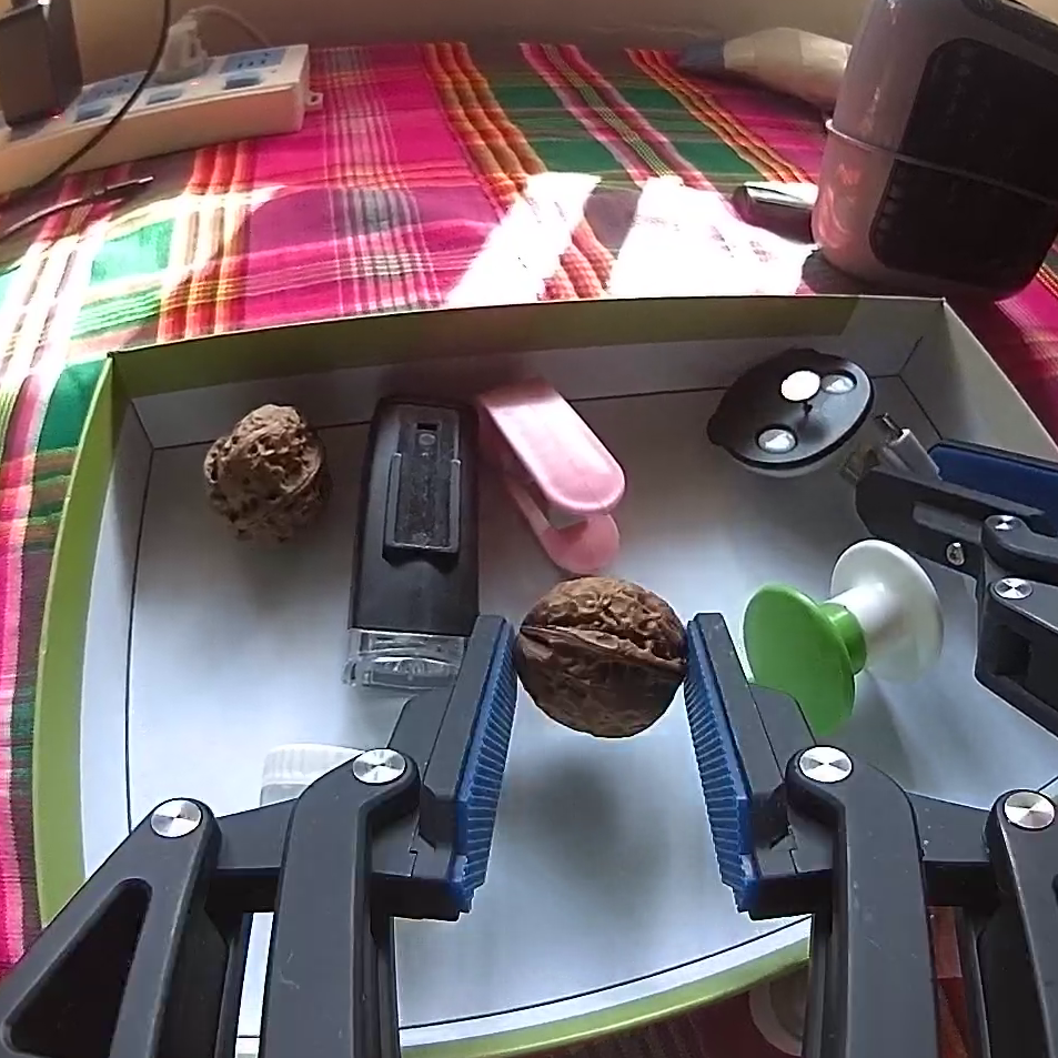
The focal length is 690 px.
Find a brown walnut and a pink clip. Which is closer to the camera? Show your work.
Brown walnut: at (602, 672), depth ≈ 10.9 cm
Pink clip: at (561, 472), depth ≈ 14.3 cm
Compare the depths: 10.9 < 14.3
Closer: brown walnut
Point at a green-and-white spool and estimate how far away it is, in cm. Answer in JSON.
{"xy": [833, 633], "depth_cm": 11.9}
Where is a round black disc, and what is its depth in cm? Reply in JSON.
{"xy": [794, 411], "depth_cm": 17.7}
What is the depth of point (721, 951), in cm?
10.5
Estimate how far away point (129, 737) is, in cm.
10.9
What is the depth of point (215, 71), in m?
0.270
